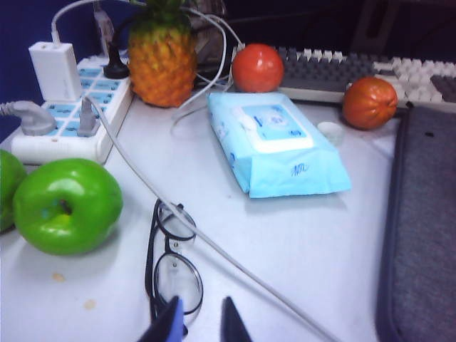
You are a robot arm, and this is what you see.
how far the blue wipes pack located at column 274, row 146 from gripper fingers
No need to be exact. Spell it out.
eleven inches
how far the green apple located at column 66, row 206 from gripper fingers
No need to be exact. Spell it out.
eight inches
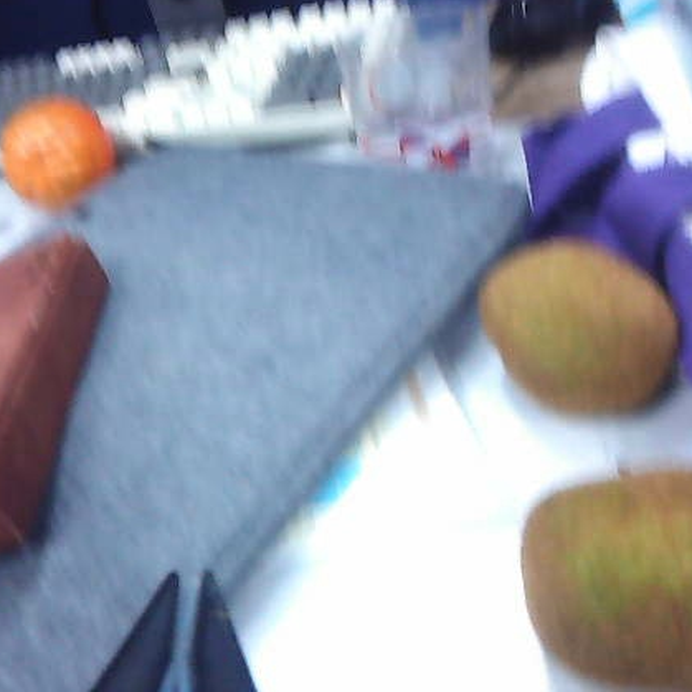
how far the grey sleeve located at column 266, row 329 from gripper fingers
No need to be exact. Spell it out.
eight inches
